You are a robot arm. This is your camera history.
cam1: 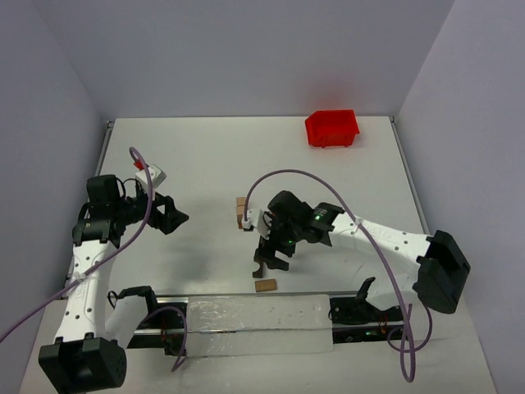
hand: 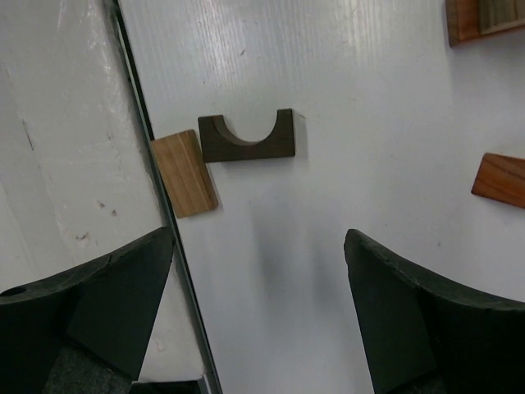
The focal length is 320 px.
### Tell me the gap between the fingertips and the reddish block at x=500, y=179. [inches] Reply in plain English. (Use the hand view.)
Something like 6.7 inches.

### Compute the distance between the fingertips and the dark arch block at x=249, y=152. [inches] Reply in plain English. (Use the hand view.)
About 2.8 inches straight-line.

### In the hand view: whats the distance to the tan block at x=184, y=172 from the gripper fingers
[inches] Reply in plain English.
The tan block at x=184, y=172 is 4.0 inches away.

